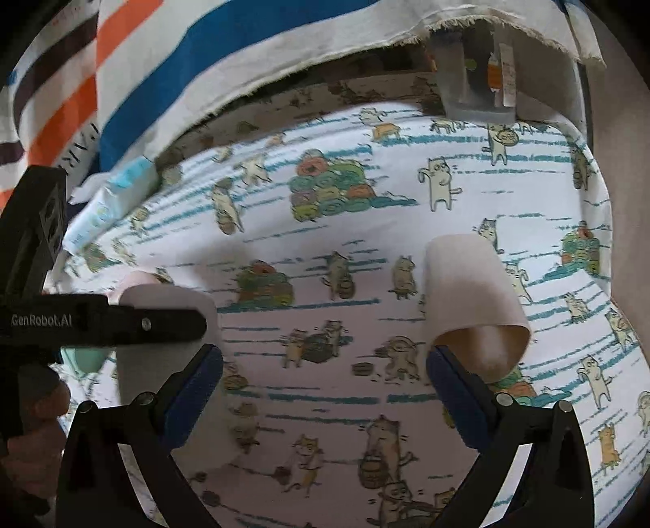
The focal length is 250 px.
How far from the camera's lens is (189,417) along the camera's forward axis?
2.76 inches

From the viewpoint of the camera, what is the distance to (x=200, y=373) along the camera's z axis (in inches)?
3.33

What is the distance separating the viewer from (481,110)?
0.145 m

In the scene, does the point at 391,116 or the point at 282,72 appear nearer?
the point at 282,72

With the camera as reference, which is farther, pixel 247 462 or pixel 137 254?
pixel 137 254

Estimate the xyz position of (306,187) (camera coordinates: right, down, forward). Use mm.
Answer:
(-16, -74, 204)

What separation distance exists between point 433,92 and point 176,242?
38.0 centimetres

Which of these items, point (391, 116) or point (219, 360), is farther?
point (391, 116)

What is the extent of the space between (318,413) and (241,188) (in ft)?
0.647

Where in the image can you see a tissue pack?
(106, 203)

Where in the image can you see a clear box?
(475, 81)

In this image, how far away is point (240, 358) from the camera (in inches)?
8.63

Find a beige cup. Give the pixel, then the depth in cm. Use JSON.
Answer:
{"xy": [471, 301], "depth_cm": 12.9}

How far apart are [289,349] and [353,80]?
34.2 centimetres

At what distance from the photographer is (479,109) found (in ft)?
0.474

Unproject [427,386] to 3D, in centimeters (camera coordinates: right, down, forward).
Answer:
(7.4, 8.1, 15.6)

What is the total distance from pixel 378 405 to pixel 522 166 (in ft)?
0.806

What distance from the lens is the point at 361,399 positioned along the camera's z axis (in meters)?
0.162

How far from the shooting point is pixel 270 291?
0.277 m

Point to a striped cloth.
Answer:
(203,61)

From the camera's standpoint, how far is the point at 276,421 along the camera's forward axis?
0.160m
